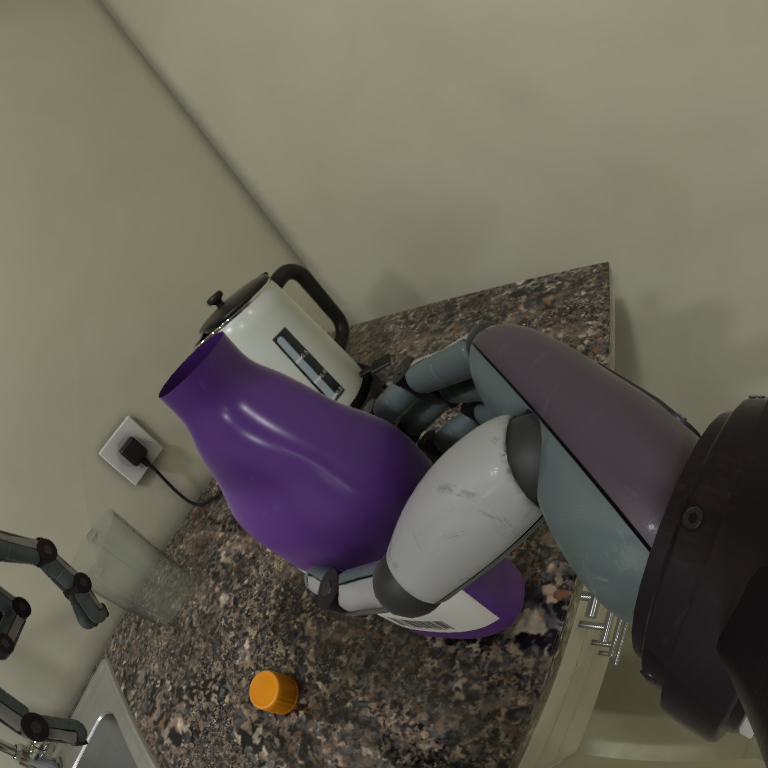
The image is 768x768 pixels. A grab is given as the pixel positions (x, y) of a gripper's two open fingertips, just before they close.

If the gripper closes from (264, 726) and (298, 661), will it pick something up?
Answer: Yes

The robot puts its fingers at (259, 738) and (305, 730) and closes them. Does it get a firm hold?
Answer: No

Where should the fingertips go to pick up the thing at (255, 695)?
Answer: [[271, 723], [287, 664]]

